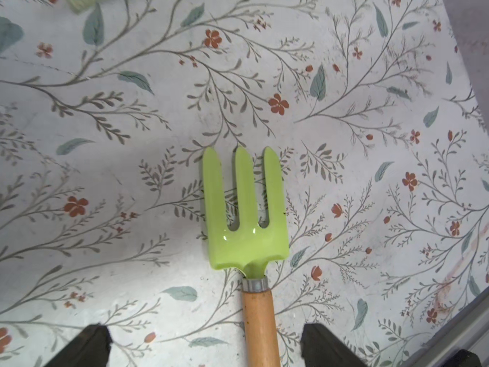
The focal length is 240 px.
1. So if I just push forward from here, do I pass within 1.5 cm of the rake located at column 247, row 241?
no
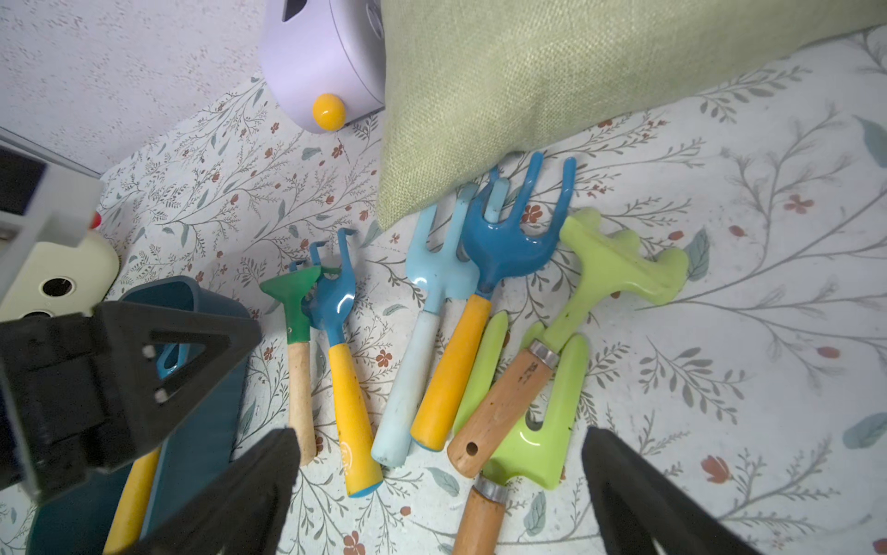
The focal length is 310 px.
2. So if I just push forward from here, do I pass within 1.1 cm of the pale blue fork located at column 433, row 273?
no
